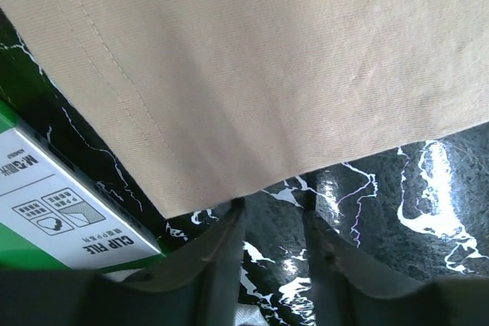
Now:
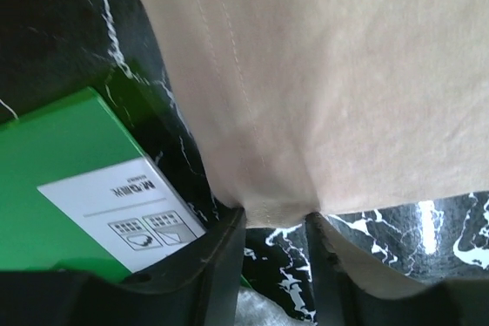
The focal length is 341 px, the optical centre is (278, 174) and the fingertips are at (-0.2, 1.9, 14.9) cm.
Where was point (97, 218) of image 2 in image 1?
out of view
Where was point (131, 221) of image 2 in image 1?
[33, 203]
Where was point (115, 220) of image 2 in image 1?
[17, 203]
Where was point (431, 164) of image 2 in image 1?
[346, 114]
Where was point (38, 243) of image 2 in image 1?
out of view
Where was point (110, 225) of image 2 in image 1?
[15, 209]
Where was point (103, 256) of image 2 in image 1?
[24, 245]
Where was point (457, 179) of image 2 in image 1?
[382, 130]
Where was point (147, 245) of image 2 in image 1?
[59, 229]
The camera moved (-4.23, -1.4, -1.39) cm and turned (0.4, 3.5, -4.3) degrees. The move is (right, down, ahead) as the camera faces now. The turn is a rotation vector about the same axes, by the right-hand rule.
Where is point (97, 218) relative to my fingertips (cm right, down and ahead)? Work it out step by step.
Match in image 1: out of view, so can't triangulate
Estimated depth ≈ 13.6 cm
Right of the camera = (x - centre x) · depth / focal length = (97 - 278) · 13.6 / 341 = -7.2 cm
Down from the camera = (y - centre y) · depth / focal length = (218 - 174) · 13.6 / 341 = 1.8 cm
From the fingertips = (right, down, depth) - fingertips = (-7.2, 1.8, 13.6) - (-0.2, 1.9, 14.9) = (-7.0, -0.1, -1.3) cm
Is that point where the fingertips would close? no
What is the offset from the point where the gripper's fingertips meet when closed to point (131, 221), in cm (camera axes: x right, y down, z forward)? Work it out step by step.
Match in image 1: (33, 203)
Lens distortion: small
Without the rotation = (33, 203) rotated by (-0.4, -3.5, 4.3) degrees = (-2, 187)
Shift in x = -2 - 131 = -133 px
Pixels from centre = -2 - 278 = -280 px
Depth = (focal length · move right - pixels from centre · move ahead) / shift = (341 · (-4.23) - (-280) · (-1.39)) / (-133) = (-1442.43 - 389.2) / (-133) = -1831.63 / (-133) = 13.8 cm
Right of the camera = (x - centre x) · depth / focal length = (131 - 278) · 13.8 / 341 = -5.9 cm
Down from the camera = (y - centre y) · depth / focal length = (221 - 174) · 13.8 / 341 = 1.9 cm
From the fingertips = (right, down, depth) - fingertips = (-5.9, 1.9, 13.8) - (-0.2, 1.9, 14.9) = (-5.7, 0.0, -1.1) cm
Is that point where the fingertips would close? no
